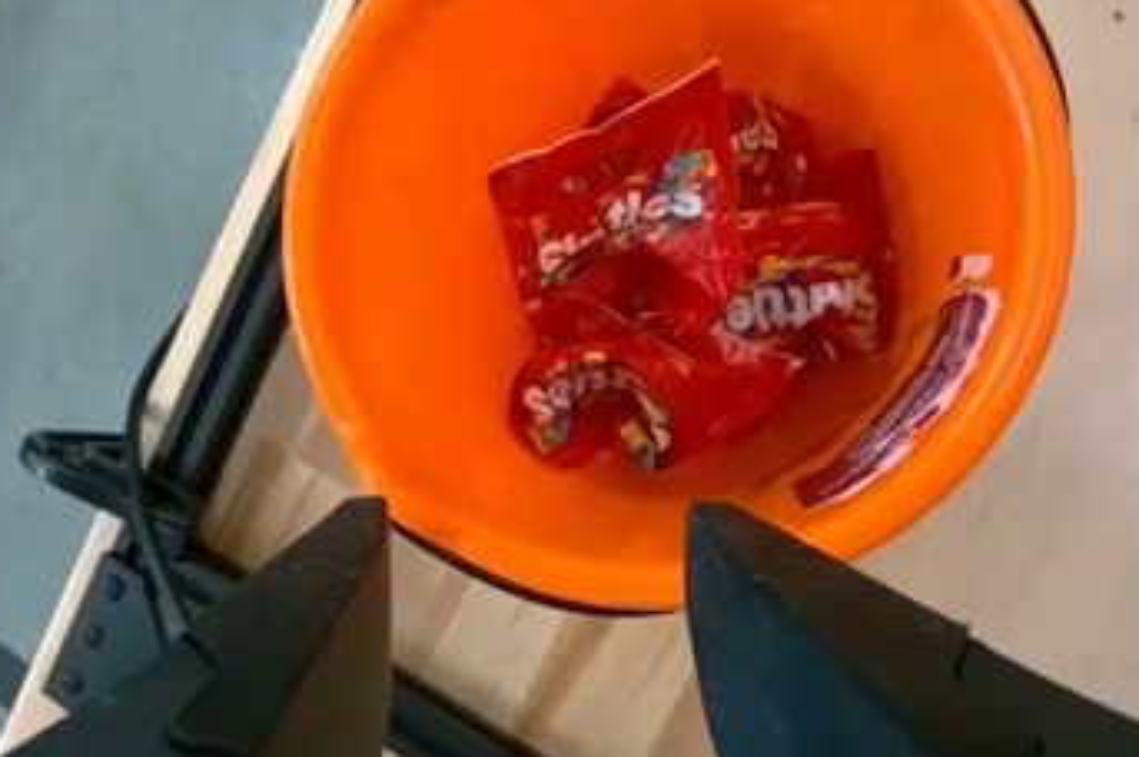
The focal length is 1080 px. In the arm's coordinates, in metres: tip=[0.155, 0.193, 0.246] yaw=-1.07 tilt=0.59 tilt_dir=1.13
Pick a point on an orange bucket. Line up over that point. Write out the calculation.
Orange bucket: pixel (373, 250)
Where the gripper would land: (772, 504)
Error right in the image ≈ -0.084 m
Error up in the image ≈ 0.065 m
Image right, in the arm's axes = (cos(yaw), sin(yaw)) = (cos(-1.07), sin(-1.07)) = (0.480, -0.877)
Image up, in the arm's axes = (-sin(yaw), cos(yaw)) = (0.877, 0.480)
Move = error right × image right + error up × image up = -0.084 × (0.480, -0.877) + 0.065 × (0.877, 0.480) = (0.017, 0.105) m
New position = tip + move = (0.155, 0.193) + (0.017, 0.105) = (0.172, 0.298) m
Distance to move = √(0.017² + 0.105²) = 0.106 m
Lined up before moving (within 0.02 m)? 0.106 ≥ 0.02, so no
